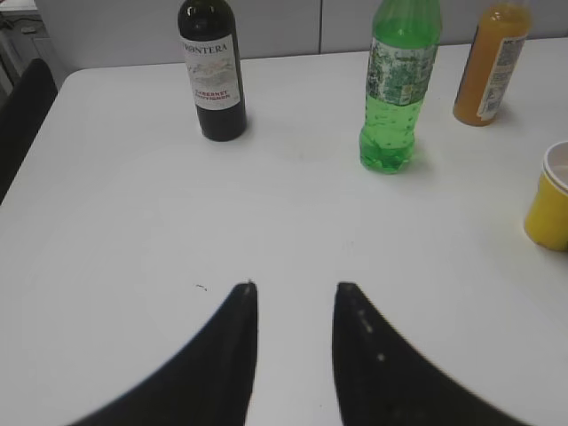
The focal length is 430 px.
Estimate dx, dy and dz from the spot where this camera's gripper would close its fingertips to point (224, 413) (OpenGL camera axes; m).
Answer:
(-0.012, -0.001, 0.051)

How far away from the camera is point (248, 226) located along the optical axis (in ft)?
1.50

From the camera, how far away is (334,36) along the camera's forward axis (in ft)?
2.26

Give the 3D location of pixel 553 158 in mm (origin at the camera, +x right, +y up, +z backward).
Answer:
(249, 40, -411)

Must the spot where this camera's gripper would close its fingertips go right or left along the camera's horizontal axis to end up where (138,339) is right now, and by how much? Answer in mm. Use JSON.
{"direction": "left", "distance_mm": 127}

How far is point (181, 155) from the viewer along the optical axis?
53.7cm

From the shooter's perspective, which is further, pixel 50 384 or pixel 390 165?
pixel 390 165

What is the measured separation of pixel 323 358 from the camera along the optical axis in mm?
358

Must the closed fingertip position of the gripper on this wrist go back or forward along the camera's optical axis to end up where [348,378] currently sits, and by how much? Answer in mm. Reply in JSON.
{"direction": "back", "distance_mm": 22}

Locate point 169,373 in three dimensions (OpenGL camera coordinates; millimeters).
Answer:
(-20, -30, -75)

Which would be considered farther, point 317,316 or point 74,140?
point 74,140

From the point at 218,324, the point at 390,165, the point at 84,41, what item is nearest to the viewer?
the point at 218,324

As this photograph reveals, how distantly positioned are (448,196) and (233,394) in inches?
17.65

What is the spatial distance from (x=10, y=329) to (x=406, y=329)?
1.115ft

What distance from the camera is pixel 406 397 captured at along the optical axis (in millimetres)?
68

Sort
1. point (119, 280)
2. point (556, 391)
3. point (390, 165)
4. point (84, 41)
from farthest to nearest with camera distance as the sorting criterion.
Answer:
point (84, 41), point (390, 165), point (119, 280), point (556, 391)

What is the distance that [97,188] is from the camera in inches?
19.60

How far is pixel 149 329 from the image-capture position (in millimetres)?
377

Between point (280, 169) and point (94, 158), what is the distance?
0.743 ft

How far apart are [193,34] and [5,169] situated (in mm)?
300

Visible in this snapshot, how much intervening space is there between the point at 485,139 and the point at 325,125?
7.95 inches

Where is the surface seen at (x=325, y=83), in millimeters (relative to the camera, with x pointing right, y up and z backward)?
(57, 175, -651)

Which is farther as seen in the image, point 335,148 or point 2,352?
point 335,148

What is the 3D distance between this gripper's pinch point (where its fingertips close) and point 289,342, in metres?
0.26

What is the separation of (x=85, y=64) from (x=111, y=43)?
0.190ft

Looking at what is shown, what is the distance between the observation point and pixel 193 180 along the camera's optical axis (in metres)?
0.51

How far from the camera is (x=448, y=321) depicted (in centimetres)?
37.9
